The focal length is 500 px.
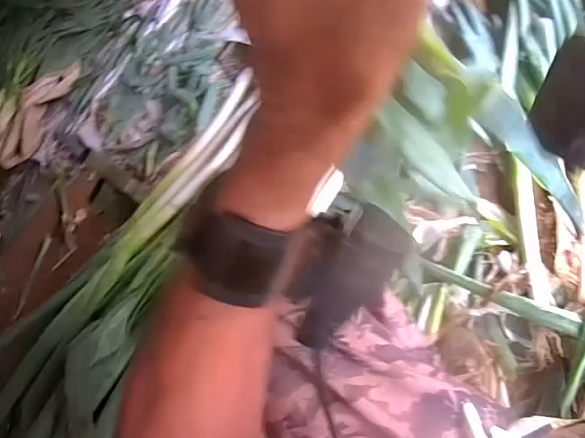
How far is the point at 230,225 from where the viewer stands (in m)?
0.192

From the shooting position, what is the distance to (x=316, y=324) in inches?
9.00

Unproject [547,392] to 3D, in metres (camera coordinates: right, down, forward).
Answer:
(0.394, 0.268, 0.668)

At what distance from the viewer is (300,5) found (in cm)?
15.3

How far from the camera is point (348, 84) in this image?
6.63 inches

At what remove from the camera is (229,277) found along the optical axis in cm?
19.6

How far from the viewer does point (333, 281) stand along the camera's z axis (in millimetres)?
218

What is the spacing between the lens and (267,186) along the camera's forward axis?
0.609 ft

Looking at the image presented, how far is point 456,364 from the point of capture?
71.5 cm

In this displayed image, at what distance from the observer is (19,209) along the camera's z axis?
1524 mm
